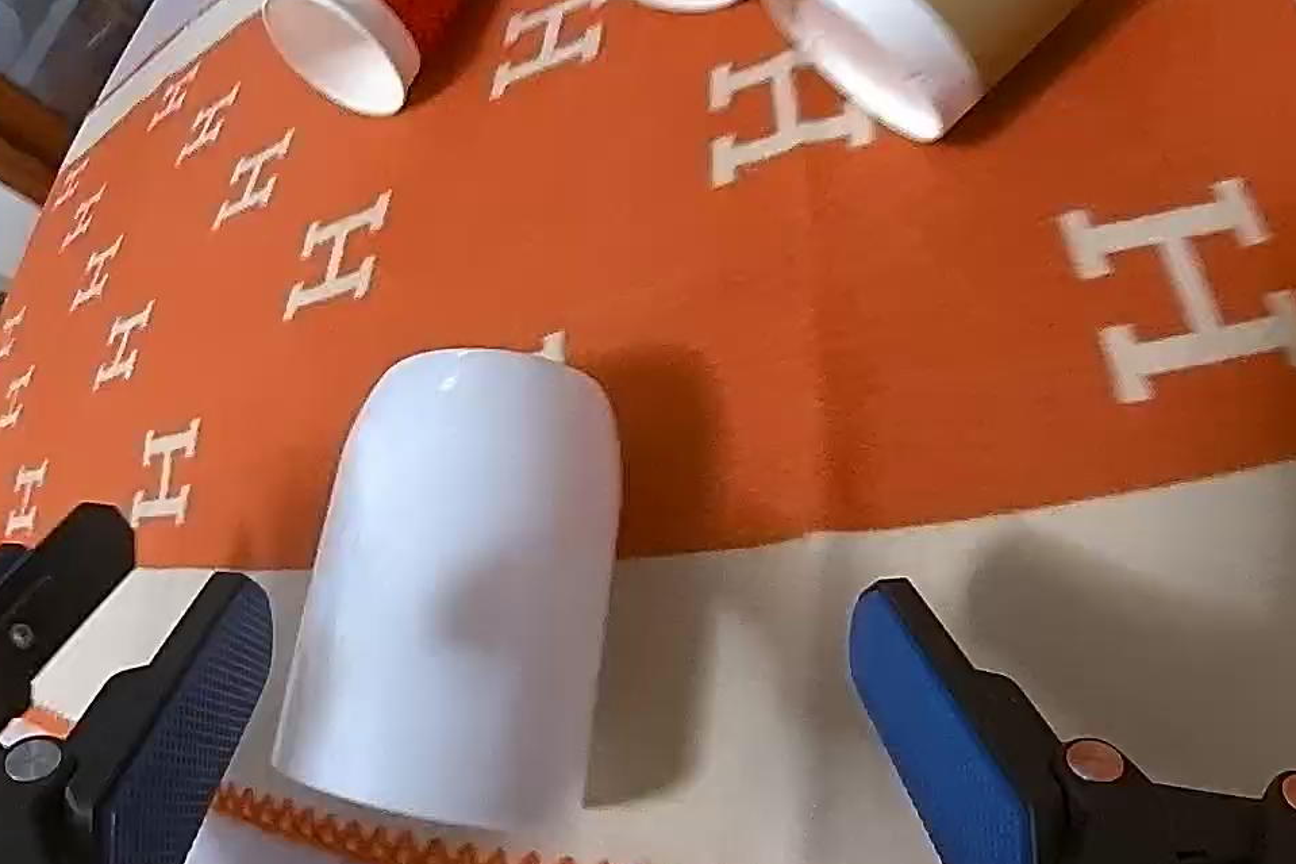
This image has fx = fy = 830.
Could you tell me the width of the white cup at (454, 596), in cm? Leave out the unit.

5.8

